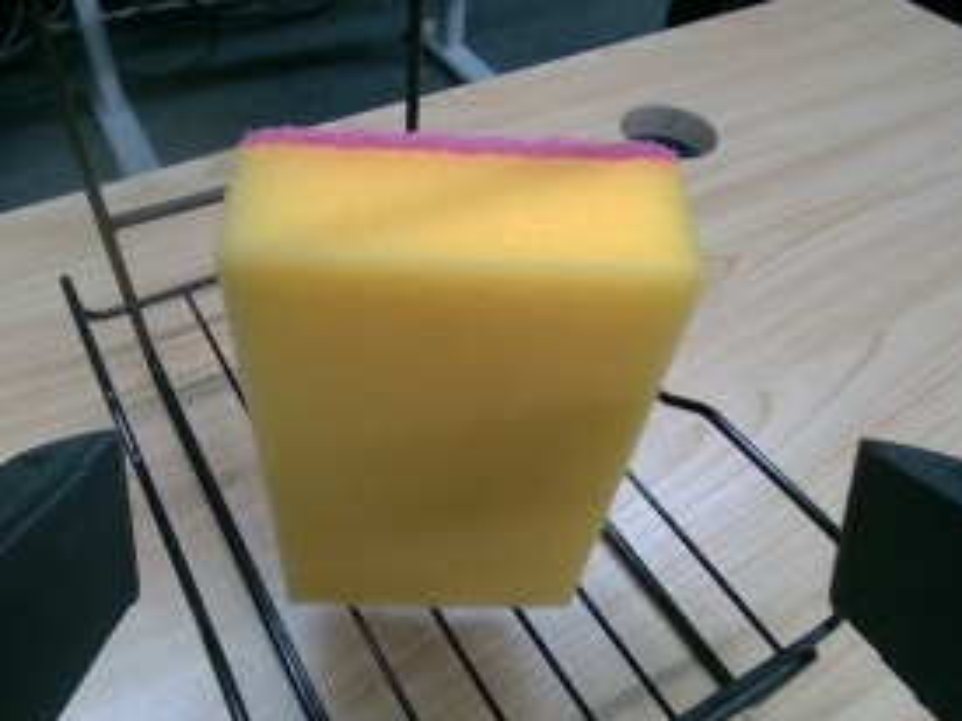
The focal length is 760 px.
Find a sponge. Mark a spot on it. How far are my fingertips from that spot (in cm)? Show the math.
Where the fingertips would meet: at (470, 471), depth ≈ 11.4 cm
Sponge: at (460, 369), depth ≈ 11.8 cm
Ahead = object depth - fingertip depth = 11.8 - 11.4 = 0.4 cm
Right of the fingertips ≈ -0.1 cm
Down from the fingertips ≈ -1.5 cm
Straight-line distance = √(ahead² + right² + down²) = √(0.4² + (-0.1)² + (-1.5)²) = 1.6 cm
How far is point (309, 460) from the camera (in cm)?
13.7
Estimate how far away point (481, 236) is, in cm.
10.5
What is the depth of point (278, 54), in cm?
171.5
